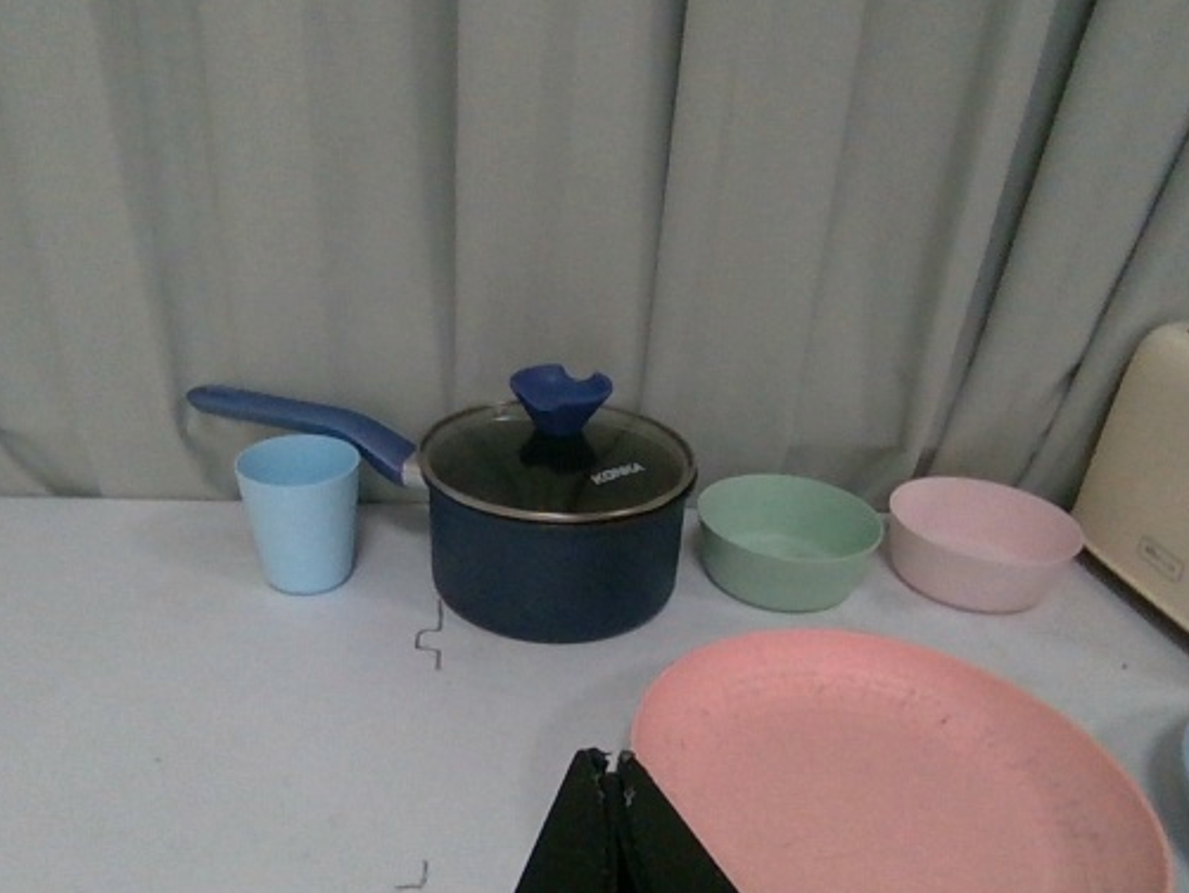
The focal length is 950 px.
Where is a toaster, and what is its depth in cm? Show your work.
Location: (1168, 507)
Edge pixels: (1166, 326), (1166, 613)
Span in the image = 613 − 326 = 287 px
Physical span ≈ 18.2 cm
Depth = focal length × physical span ÷ span in the image = 950 × 18.2 ÷ 287 = 60.2 cm
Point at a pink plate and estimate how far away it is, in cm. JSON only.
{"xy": [924, 830], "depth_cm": 42.9}
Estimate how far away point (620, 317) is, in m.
0.61
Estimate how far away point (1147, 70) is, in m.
0.53
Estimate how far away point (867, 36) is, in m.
0.53
